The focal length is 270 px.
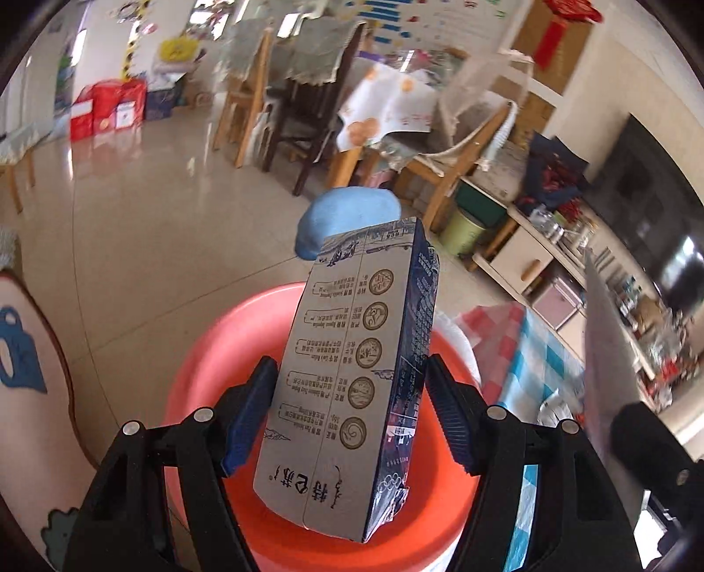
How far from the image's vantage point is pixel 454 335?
28.6 cm

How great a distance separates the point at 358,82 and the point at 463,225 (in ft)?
3.048

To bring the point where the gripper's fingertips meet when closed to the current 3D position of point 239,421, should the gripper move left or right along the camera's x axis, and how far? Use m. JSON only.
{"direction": "left", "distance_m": 0.034}

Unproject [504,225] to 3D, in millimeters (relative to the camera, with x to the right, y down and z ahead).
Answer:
(802, -351, 1258)

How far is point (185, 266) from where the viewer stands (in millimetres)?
778

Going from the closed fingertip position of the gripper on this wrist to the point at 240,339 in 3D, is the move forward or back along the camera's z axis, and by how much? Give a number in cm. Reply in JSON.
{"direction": "forward", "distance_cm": 4.8}

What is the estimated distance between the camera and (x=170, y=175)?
1.104m

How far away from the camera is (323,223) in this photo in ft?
1.324

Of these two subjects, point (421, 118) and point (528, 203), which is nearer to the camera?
point (421, 118)

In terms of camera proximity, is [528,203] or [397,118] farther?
[528,203]

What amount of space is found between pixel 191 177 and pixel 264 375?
147.3 centimetres

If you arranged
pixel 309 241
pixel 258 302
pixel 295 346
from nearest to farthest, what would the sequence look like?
pixel 295 346, pixel 258 302, pixel 309 241

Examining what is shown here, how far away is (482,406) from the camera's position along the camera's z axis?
0.074m

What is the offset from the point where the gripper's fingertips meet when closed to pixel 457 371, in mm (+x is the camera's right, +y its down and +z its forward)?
(83, 29, 67)

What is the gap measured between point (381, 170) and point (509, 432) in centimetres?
147.6

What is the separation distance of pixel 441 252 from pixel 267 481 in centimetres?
150.8

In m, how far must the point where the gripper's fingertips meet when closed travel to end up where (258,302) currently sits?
0.087

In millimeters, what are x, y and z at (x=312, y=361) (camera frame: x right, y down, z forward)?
(-15, 26, 97)

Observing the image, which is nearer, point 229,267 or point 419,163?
point 229,267

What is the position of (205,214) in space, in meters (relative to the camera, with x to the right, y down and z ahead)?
(-0.627, -0.322, 0.989)

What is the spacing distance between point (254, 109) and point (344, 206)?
121.0cm

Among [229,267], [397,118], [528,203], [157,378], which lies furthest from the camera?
[528,203]

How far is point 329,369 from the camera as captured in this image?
0.092 meters

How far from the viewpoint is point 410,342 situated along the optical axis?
0.286 feet

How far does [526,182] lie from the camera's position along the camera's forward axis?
1.139 metres

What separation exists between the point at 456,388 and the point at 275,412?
6.9 cm

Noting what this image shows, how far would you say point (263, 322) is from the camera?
19.2 cm
